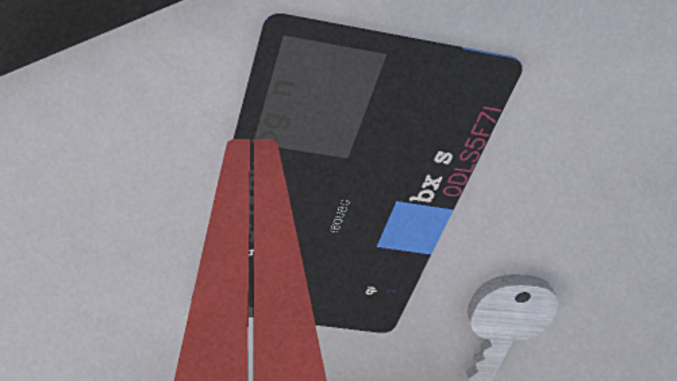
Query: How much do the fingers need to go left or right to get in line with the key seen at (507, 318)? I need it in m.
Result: right by 0.065m
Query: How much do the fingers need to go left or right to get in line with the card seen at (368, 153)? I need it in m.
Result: right by 0.025m
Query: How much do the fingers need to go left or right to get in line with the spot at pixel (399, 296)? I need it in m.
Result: right by 0.037m
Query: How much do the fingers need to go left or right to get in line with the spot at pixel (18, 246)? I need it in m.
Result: left by 0.055m
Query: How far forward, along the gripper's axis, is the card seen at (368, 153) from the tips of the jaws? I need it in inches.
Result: roughly 0.8in
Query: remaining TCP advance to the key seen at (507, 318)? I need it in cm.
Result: roughly 1.8cm
